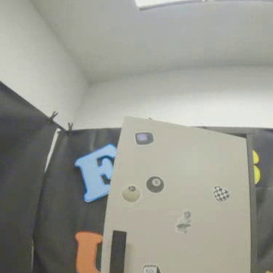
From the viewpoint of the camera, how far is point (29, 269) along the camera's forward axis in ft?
3.09

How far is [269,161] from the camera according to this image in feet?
3.66

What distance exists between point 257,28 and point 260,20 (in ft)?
0.36

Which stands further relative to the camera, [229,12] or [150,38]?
[150,38]

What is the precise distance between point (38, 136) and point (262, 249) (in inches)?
55.27

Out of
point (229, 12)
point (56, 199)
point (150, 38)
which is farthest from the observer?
point (150, 38)

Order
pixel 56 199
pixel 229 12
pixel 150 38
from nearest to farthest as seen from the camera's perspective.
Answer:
pixel 56 199 < pixel 229 12 < pixel 150 38

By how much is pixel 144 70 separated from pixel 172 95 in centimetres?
62.7

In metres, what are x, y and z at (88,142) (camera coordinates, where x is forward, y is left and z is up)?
(1.413, 0.293, -0.031)

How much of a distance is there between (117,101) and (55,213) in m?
1.47

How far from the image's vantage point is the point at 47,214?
1138mm

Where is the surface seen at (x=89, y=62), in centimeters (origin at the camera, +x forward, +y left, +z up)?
(249.1, 56.5, 96.8)

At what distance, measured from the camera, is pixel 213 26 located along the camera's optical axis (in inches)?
74.72

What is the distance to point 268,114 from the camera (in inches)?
65.18

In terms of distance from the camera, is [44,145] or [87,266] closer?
[87,266]

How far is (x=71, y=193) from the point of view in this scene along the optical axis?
3.959 ft

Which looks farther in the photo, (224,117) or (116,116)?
(116,116)

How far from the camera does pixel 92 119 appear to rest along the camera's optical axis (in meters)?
2.26

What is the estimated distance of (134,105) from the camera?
219.9 centimetres

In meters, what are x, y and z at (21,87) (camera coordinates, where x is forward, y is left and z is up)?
(1.741, 0.979, 0.508)

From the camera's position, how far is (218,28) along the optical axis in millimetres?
1907

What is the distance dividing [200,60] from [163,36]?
506mm

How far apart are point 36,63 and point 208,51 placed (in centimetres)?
163.7
